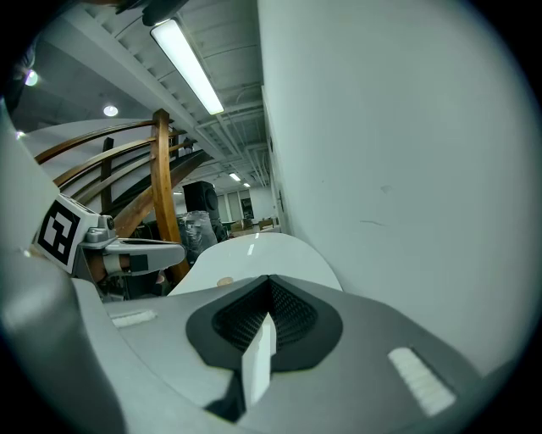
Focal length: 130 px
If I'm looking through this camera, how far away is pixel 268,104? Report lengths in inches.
36.1 inches
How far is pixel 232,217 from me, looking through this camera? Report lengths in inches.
156.8 inches
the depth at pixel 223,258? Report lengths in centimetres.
60.4 centimetres
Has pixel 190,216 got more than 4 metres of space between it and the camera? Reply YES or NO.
NO
